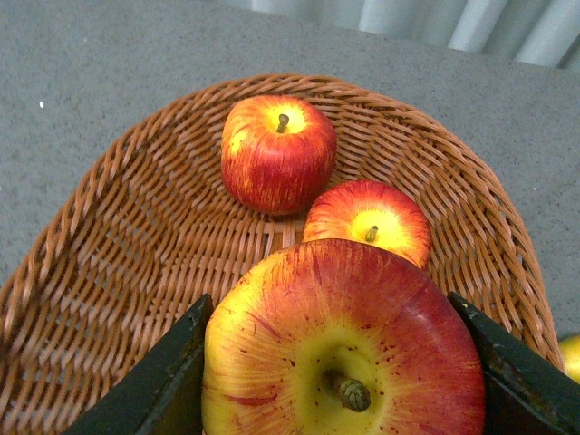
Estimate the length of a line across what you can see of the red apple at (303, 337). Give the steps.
Actual span ≈ 5.8 cm
Opposite edges: (206, 337), (470, 337)
Apparent span = 470 - 206 = 264 px
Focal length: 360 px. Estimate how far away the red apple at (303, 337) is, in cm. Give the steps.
Distance = focal length · actual span / apparent span = 360 · 5.8 / 264 = 7.9 cm
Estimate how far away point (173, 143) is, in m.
0.231
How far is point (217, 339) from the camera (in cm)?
7.7
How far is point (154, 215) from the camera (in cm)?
22.3
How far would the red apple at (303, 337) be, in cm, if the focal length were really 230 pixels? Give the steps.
Distance = focal length · actual span / apparent span = 230 · 5.8 / 264 = 5.1 cm
